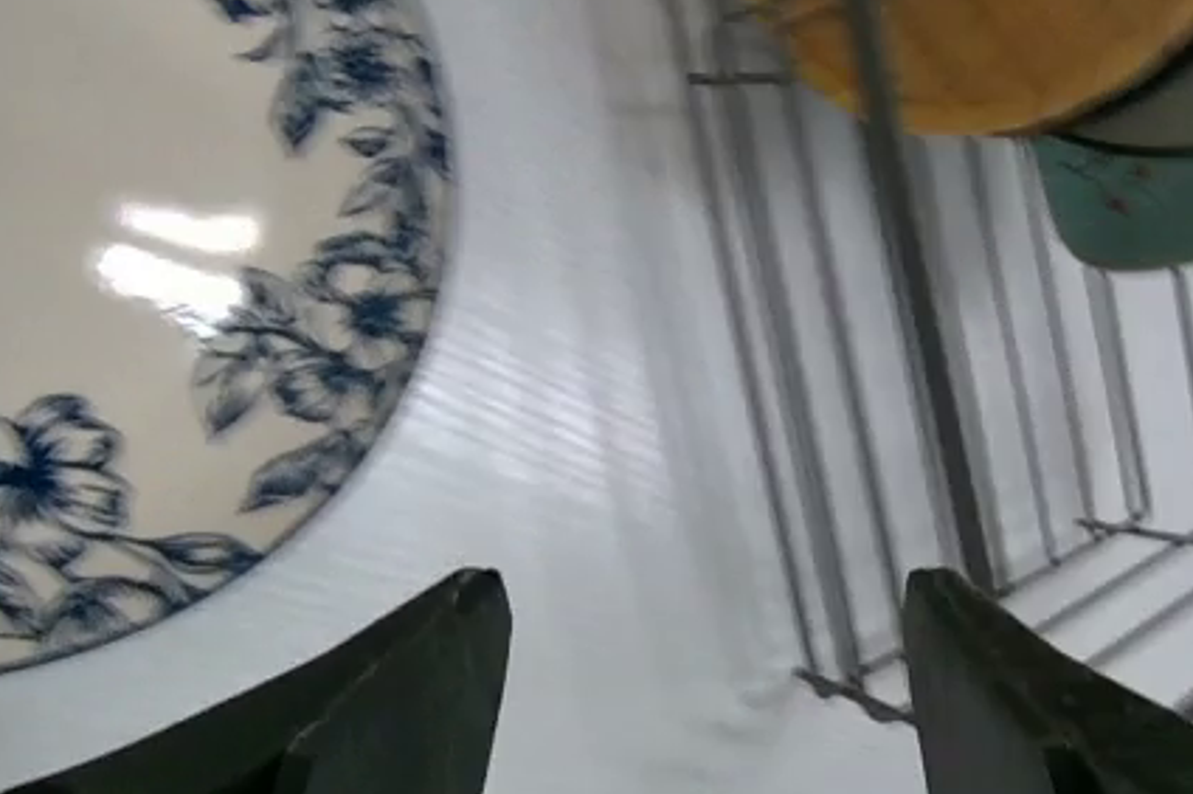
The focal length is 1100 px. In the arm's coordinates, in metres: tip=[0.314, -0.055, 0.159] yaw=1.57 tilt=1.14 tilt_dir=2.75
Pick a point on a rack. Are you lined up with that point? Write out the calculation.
Rack: at (1067, 435)
Where the gripper would land, going straight down: (319, 588)
Gap right in the picture ≈ 0.310 m
Gap up in the picture ≈ 0.063 m
Picture right, in the arm's axes = (cos(yaw), sin(yaw)) = (cos(1.57), sin(1.57)) = (0.001, 1.000)
Picture up, in the arm's axes = (-sin(yaw), cos(yaw)) = (-1.000, 0.001)
Move = gap right × picture right + gap up × picture up = 0.310 × (0.001, 1.000) + 0.063 × (-1.000, 0.001) = (-0.063, 0.310) m
New position = tip + move = (0.314, -0.055) + (-0.063, 0.310) = (0.251, 0.255) m
Length of the move = √((-0.063)² + 0.310²) = 0.316 m
Lined up (within 0.02 m)? 0.316 ≥ 0.02, so no
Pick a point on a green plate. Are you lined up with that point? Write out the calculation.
Green plate: at (1124, 209)
Where the gripper would land, going straight down: (319, 588)
Gap right in the picture ≈ 0.260 m
Gap up in the picture ≈ 0.135 m
Picture right, in the arm's axes = (cos(yaw), sin(yaw)) = (cos(1.57), sin(1.57)) = (0.001, 1.000)
Picture up, in the arm's axes = (-sin(yaw), cos(yaw)) = (-1.000, 0.001)
Move = gap right × picture right + gap up × picture up = 0.260 × (0.001, 1.000) + 0.135 × (-1.000, 0.001) = (-0.135, 0.260) m
New position = tip + move = (0.314, -0.055) + (-0.135, 0.260) = (0.179, 0.205) m
Length of the move = √((-0.135)² + 0.260²) = 0.293 m
Lined up (within 0.02 m)? 0.293 ≥ 0.02, so no
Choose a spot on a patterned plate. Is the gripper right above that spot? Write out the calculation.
Patterned plate: at (144, 105)
Where the gripper would land, going straight down: (319, 588)
Gap right in the picture ≈ -0.046 m
Gap up in the picture ≈ 0.105 m
Picture right, in the arm's axes = (cos(yaw), sin(yaw)) = (cos(1.57), sin(1.57)) = (0.001, 1.000)
Picture up, in the arm's axes = (-sin(yaw), cos(yaw)) = (-1.000, 0.001)
Move = gap right × picture right + gap up × picture up = -0.046 × (0.001, 1.000) + 0.105 × (-1.000, 0.001) = (-0.105, -0.046) m
New position = tip + move = (0.314, -0.055) + (-0.105, -0.046) = (0.209, -0.101) m
Length of the move = √((-0.105)² + (-0.046)²) = 0.115 m
Lined up (within 0.02 m)? 0.115 ≥ 0.02, so no
